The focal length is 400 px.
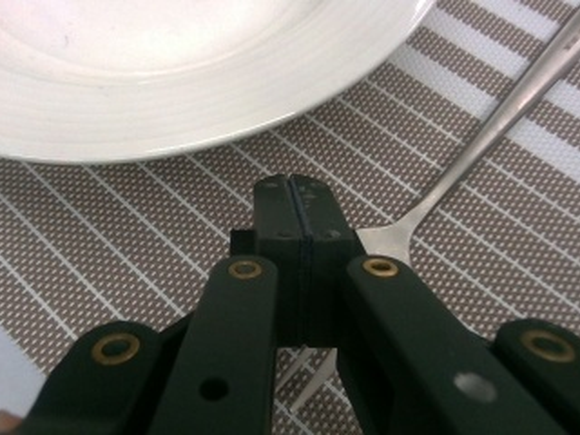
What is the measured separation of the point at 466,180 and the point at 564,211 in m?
0.031

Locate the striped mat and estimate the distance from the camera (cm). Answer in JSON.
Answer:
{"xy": [149, 225], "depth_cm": 12.1}

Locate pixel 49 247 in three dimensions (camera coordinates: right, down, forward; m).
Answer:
(-0.075, 0.009, 0.117)

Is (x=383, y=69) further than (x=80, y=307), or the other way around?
(x=383, y=69)

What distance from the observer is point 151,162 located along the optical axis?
0.128 m

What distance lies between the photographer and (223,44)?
0.134m

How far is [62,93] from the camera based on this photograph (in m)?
0.103

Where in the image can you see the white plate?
[149,73]

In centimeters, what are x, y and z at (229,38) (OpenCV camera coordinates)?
(-2.1, -6.2, 13.6)

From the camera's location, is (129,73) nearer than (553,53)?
Yes

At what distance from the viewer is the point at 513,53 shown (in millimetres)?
151

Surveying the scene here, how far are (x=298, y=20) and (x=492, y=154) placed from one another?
78 mm

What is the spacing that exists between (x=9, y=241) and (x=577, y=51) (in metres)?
0.208

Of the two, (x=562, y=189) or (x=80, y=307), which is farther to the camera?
(x=562, y=189)

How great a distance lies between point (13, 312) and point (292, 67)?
107 mm

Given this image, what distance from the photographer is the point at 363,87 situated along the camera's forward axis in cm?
14.3

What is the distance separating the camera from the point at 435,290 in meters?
0.120

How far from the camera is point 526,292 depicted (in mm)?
122

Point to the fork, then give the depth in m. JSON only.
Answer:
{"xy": [502, 116], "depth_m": 0.141}

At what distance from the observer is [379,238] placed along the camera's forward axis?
124 mm
